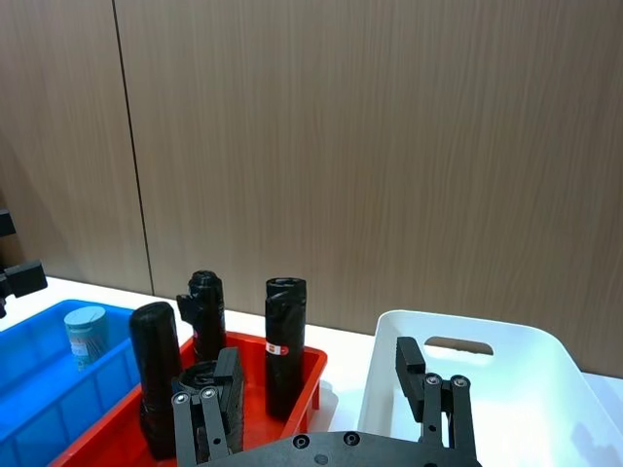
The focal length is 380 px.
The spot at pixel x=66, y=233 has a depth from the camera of 766 mm.
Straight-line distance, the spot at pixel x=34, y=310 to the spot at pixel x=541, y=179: 845 mm.
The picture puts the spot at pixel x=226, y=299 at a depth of 697 mm.
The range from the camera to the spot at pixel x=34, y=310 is 688 mm.
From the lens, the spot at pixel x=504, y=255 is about 526 mm away.
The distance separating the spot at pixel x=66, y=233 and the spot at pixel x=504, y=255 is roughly 796 mm.
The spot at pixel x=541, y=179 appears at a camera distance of 481 mm.
